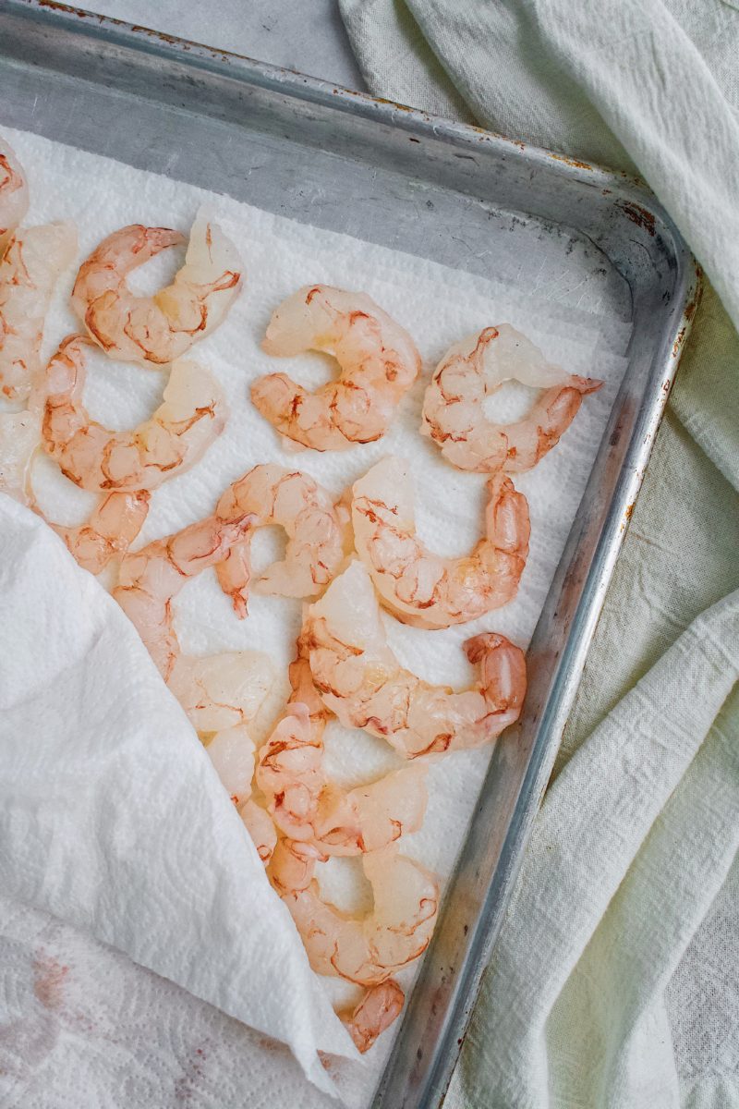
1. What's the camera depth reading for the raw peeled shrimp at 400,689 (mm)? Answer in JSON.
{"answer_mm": 482}
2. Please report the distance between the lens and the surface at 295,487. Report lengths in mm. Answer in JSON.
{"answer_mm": 487}
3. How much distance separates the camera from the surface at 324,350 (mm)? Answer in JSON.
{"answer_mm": 499}
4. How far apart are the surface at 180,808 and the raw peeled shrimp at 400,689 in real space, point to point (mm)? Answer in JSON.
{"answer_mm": 76}
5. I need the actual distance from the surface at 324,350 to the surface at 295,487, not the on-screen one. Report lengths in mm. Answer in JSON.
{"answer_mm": 46}
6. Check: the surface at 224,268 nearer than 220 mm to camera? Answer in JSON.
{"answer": false}
